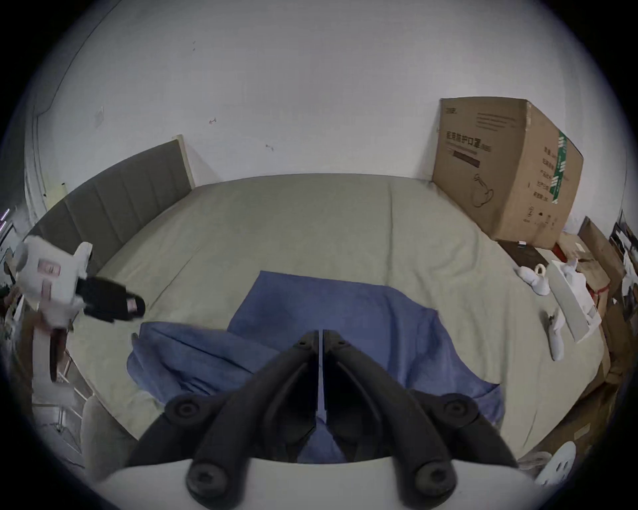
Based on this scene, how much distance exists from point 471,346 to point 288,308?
32.6 cm

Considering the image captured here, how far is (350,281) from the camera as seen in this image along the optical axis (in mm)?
357

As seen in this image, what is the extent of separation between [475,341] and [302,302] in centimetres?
31.9

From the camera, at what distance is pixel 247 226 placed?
0.537 m

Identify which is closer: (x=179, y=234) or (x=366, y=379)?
(x=366, y=379)

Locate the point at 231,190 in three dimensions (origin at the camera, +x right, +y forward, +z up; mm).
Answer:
(-431, 835, 319)

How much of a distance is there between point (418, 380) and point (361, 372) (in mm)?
220

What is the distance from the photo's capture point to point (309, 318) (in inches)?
11.71

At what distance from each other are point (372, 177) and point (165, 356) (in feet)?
3.357

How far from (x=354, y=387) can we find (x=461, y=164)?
3.048 feet

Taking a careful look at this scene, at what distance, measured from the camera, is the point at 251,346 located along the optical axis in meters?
0.257

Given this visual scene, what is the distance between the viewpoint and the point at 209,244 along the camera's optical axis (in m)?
0.476

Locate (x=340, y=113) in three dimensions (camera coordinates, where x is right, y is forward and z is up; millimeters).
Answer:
(107, 763, 704)

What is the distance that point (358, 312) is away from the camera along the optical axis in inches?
11.84

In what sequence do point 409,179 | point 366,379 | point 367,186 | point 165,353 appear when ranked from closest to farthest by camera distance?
point 366,379 → point 165,353 → point 367,186 → point 409,179

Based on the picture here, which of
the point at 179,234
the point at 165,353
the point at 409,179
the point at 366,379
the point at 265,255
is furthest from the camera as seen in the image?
the point at 409,179

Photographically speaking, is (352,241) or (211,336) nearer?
(211,336)

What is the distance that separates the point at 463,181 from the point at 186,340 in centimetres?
103.4

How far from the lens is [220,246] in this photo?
18.31 inches

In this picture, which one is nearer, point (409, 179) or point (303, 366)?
point (303, 366)

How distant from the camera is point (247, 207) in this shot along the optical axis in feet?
2.128

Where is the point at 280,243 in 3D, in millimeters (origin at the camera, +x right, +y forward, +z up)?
(-95, 461, 28)

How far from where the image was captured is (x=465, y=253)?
1.330ft
